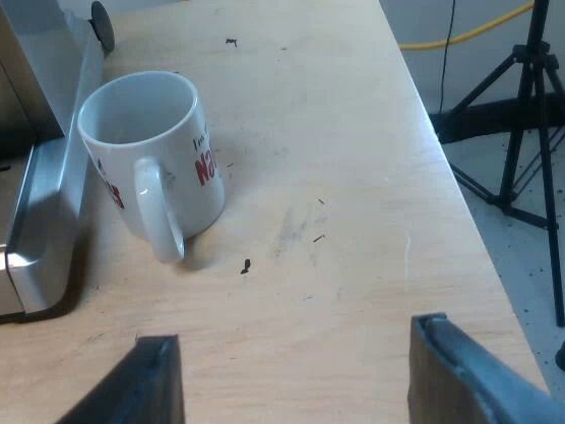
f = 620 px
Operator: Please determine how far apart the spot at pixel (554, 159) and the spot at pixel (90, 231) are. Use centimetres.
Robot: 134.0 cm
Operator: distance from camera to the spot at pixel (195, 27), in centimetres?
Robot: 67.1 cm
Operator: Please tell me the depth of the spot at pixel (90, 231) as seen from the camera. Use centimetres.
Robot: 47.9 cm
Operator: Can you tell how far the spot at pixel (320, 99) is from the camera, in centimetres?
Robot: 55.8 cm
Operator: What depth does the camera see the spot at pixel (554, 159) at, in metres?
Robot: 1.535 m
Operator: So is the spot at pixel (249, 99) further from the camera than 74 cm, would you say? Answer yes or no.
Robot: no
